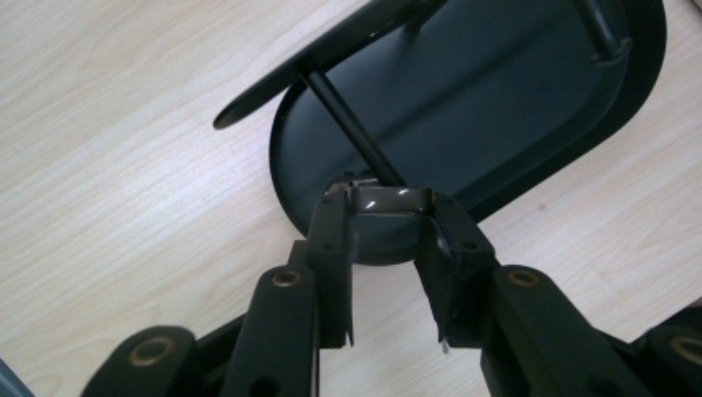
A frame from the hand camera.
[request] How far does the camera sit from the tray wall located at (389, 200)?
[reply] 4.3 inches
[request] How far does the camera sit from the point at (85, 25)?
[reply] 9.4 inches
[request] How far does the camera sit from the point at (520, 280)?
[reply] 2.8 inches
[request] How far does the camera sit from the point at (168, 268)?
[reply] 10.5 inches
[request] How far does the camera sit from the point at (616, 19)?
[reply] 10.4 inches
